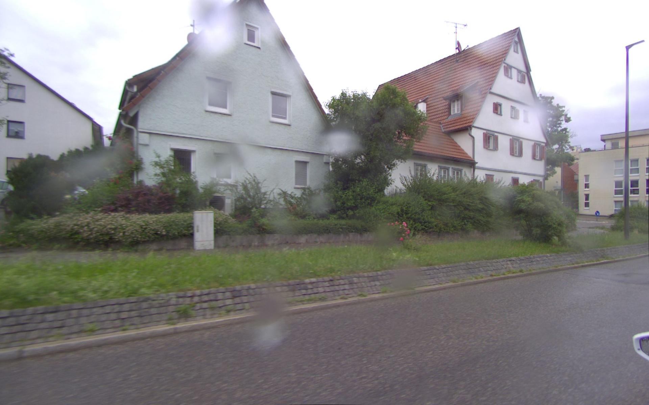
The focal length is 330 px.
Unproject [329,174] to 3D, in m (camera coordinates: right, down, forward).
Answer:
(0.10, -1.14, 12.97)

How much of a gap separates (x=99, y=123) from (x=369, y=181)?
26931 millimetres

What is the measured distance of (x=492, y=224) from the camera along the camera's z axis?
1541 cm

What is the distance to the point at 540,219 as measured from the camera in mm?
10796

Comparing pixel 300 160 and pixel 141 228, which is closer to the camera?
pixel 141 228

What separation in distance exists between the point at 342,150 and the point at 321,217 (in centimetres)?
251

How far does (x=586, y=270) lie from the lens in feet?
27.0

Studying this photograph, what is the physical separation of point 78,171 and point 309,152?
25.7 feet

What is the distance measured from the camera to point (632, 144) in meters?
46.1

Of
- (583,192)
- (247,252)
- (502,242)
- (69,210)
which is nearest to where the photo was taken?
(247,252)

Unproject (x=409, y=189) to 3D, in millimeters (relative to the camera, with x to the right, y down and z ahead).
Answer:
(3388, -613, 13673)

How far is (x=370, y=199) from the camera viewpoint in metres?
12.4

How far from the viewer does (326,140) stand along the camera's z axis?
12564 millimetres

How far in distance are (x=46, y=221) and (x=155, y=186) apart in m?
2.79

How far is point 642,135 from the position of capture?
46.1m

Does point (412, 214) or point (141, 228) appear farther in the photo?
point (412, 214)

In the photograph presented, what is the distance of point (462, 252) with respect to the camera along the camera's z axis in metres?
8.03

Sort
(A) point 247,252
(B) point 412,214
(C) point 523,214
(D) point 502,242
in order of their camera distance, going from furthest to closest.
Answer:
(B) point 412,214 → (C) point 523,214 → (D) point 502,242 → (A) point 247,252

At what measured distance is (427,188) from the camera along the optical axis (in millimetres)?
13615

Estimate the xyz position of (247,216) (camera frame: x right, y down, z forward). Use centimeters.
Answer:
(-238, 34, 1000)

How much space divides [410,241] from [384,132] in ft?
22.2

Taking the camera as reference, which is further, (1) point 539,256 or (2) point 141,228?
(1) point 539,256

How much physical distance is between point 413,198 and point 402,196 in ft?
1.99
